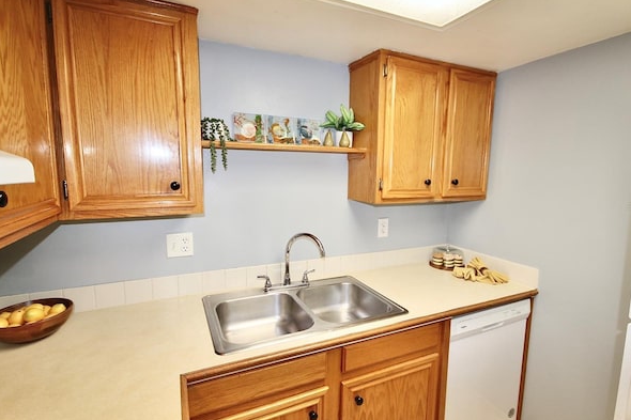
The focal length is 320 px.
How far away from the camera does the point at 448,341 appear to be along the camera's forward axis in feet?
5.04

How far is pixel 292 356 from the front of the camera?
3.96ft

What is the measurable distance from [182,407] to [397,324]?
0.88 meters

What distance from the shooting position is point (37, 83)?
3.36 feet

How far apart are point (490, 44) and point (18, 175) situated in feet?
5.93

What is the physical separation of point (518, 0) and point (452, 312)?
1.31 metres

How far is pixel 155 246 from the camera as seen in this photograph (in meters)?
1.57

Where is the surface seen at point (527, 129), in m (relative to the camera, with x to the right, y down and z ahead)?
(1.21, -0.46, 1.76)

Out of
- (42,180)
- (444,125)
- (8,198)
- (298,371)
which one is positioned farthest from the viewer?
(444,125)

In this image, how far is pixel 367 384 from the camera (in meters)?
1.39

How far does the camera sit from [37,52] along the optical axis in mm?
1033

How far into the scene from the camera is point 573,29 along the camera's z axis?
51.9 inches

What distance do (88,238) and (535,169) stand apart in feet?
7.57

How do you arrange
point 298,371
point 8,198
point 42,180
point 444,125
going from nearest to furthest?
point 8,198, point 42,180, point 298,371, point 444,125

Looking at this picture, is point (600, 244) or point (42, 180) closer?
point (42, 180)

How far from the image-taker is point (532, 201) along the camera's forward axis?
5.78ft

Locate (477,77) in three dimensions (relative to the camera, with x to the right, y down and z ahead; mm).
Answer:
(971, -793, 1852)

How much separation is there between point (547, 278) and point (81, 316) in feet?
7.63

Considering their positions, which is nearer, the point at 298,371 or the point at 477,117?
the point at 298,371

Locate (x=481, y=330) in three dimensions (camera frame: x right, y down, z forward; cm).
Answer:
(86, 62, 161)

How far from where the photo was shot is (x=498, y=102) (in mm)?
1915

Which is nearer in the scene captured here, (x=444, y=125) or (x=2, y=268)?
(x=2, y=268)

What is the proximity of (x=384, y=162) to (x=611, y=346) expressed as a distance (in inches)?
53.8
